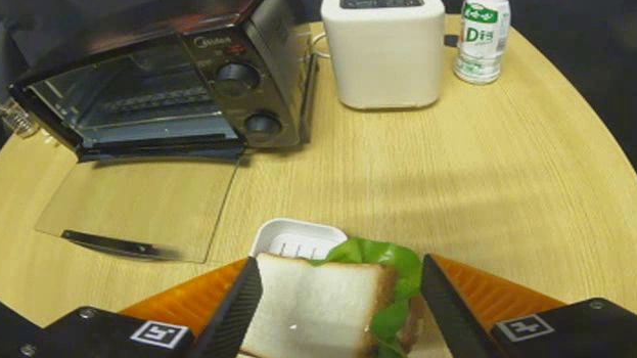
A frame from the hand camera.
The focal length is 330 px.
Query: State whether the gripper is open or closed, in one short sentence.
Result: The gripper is open, with its two fingers set apart.
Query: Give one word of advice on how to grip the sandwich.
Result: Gently
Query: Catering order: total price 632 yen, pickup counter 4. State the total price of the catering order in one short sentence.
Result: The total price is 632 yen.
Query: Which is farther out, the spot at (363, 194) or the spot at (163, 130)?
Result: the spot at (163, 130)
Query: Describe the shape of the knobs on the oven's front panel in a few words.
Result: Round and disc-like
